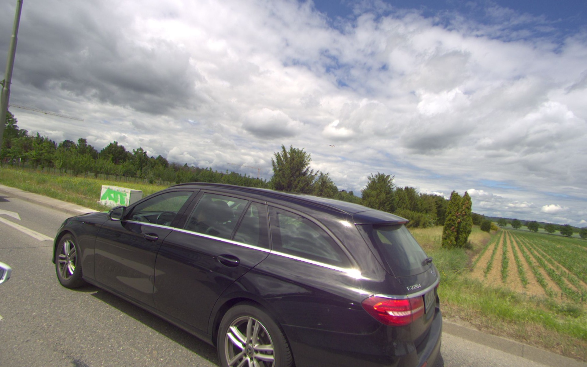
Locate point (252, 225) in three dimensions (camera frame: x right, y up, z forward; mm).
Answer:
(-501, -387, 3622)

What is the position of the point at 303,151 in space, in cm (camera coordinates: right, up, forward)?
(54, 254, 1996)

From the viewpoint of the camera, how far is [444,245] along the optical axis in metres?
20.0

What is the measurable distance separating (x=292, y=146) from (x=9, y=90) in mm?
16343

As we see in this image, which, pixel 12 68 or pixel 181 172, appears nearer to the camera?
pixel 12 68

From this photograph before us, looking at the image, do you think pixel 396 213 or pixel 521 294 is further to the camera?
pixel 396 213

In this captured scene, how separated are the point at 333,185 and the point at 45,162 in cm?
6069

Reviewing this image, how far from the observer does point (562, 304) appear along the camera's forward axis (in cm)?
1071

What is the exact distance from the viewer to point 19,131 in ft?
208

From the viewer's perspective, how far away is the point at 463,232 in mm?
20040

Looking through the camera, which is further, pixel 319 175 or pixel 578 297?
pixel 319 175

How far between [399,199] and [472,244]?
14.0 meters

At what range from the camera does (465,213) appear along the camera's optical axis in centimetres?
1997

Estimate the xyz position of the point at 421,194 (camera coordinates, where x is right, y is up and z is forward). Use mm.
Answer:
(21064, -442, 50050)

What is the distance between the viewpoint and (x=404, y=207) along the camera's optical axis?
125ft

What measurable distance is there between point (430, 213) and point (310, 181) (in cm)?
3552

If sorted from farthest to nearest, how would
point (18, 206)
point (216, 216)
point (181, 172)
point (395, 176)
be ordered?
point (181, 172) > point (395, 176) > point (18, 206) > point (216, 216)

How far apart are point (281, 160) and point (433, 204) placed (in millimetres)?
39246

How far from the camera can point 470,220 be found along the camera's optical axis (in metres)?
23.9

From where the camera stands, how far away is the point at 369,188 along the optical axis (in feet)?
103

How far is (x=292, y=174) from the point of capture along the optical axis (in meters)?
19.0

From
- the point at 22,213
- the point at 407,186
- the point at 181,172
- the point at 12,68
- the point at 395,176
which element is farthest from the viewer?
the point at 181,172

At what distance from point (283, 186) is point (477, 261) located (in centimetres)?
1331
